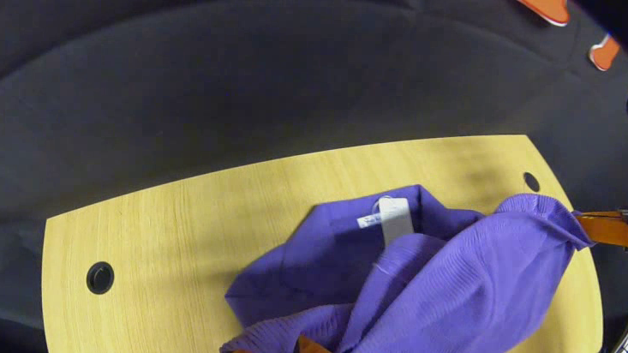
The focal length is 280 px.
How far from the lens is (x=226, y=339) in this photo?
0.930 feet

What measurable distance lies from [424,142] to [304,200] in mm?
277

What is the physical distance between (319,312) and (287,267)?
20.3cm

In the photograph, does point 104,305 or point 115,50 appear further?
point 104,305

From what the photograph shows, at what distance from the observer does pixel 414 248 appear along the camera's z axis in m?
0.174

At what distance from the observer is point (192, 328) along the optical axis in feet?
0.947

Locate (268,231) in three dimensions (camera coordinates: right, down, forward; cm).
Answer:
(-6.4, 8.8, 37.4)

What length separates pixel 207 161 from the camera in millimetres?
382

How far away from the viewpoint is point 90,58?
0.151 meters

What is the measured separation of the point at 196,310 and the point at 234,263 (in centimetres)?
9.5

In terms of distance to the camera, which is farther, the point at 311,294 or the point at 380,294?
the point at 311,294

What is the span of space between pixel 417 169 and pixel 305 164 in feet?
0.645

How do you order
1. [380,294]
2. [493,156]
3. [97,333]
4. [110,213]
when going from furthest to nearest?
[493,156] → [110,213] → [97,333] → [380,294]

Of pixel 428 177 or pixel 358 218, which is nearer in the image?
pixel 358 218

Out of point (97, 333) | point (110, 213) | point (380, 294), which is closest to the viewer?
point (380, 294)

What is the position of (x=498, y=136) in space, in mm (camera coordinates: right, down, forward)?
(470, -145, 584)

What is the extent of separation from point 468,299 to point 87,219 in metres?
0.556

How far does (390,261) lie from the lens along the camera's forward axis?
0.166 metres

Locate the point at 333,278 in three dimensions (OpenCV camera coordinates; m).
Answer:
(0.029, 0.151, 0.337)

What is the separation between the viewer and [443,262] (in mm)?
170

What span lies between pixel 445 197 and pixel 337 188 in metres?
0.200

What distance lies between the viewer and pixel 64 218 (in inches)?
14.03

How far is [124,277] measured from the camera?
0.319 meters
